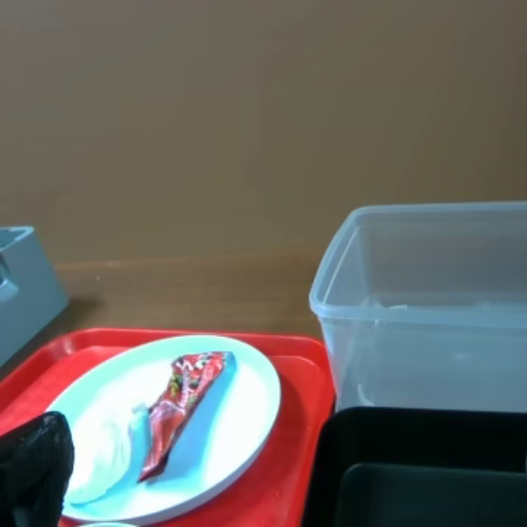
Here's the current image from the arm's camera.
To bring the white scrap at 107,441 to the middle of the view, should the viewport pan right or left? left
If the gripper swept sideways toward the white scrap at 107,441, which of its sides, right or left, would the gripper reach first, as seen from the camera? right
